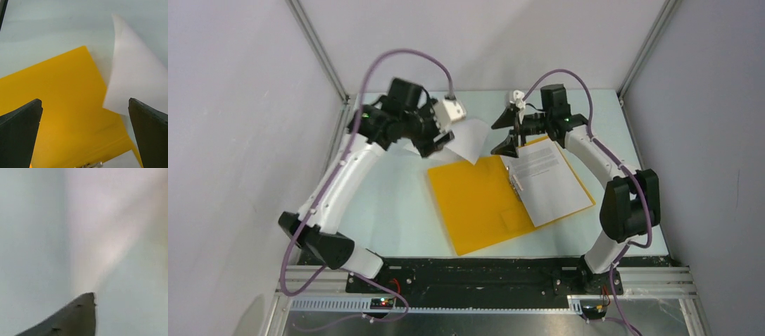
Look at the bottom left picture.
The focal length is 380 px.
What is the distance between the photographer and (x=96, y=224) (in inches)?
19.01

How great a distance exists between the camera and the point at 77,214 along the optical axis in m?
0.496

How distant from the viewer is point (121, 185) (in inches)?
18.04

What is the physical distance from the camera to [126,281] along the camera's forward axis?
0.473 m

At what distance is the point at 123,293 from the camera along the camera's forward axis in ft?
1.570

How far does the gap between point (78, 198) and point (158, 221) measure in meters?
0.110

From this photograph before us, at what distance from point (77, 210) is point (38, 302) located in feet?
0.472

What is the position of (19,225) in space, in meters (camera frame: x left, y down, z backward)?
(0.083, -0.037, -0.544)

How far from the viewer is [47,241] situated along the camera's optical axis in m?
0.525

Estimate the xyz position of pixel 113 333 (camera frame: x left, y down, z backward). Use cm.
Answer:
(-3.9, 10.7, -49.4)

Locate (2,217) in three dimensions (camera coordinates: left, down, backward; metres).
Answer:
(0.108, -0.047, -0.558)

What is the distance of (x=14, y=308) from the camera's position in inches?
22.47

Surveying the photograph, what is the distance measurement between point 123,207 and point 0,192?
7.26 inches

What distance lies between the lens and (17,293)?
56.4cm

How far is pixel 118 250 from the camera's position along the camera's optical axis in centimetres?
47.4
